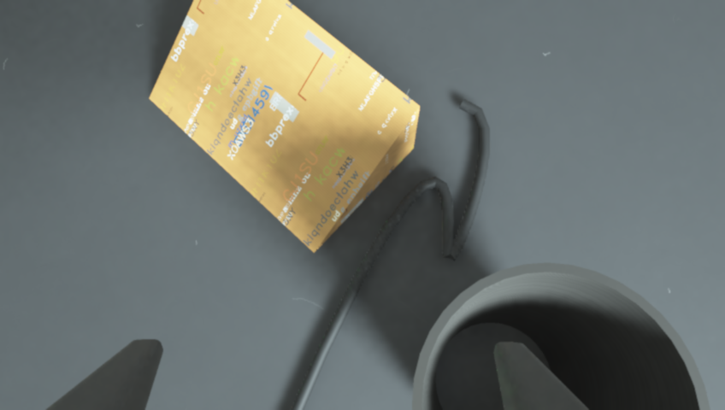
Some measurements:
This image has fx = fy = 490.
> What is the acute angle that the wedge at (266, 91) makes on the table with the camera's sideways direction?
~43°
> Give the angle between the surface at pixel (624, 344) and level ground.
~82°
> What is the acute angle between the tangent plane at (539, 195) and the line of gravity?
~90°
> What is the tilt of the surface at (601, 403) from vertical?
~8°
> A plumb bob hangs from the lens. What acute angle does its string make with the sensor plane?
~75°
